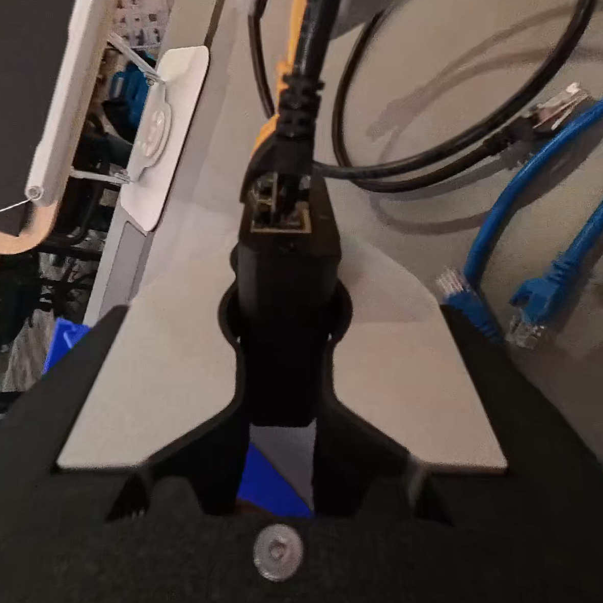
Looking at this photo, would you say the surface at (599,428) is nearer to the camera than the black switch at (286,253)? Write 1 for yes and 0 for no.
0

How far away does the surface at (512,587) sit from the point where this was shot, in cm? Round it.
Looks like 5 cm.

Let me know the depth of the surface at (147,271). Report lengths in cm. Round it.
Close to 48 cm.

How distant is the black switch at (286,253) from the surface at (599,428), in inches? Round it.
~6 in

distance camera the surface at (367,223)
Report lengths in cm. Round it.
It's 24 cm away.

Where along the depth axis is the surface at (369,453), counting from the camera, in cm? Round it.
Looks like 7 cm.

